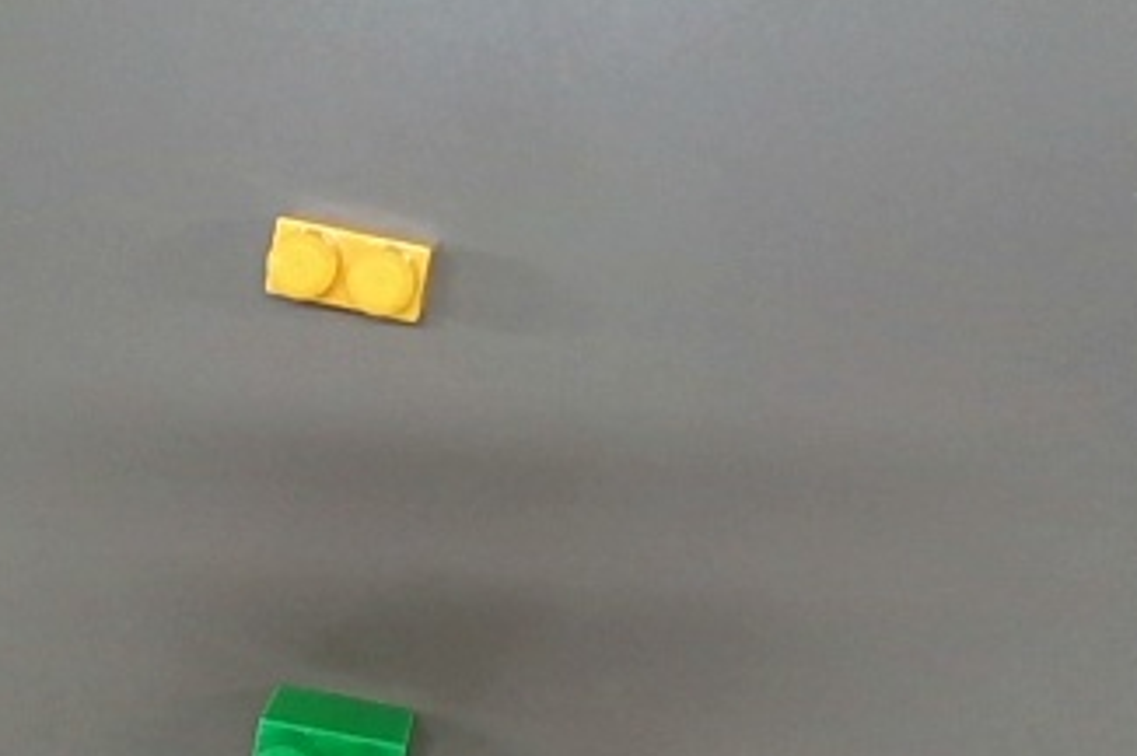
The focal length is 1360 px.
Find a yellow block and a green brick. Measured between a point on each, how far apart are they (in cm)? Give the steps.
Yellow block: pixel (372, 274), depth ≈ 53.2 cm
Green brick: pixel (320, 743), depth ≈ 56.6 cm
Offset across the image ≈ 19.7 cm
Depth offset = 56.6 − 53.2 = 3.4 cm
Straight-line distance = √(offset across the image² + depth offset²) = √(19.7² + 3.4²) = 20.0 cm
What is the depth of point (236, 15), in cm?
56.3
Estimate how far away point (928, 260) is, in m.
0.574
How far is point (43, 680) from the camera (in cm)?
60.3
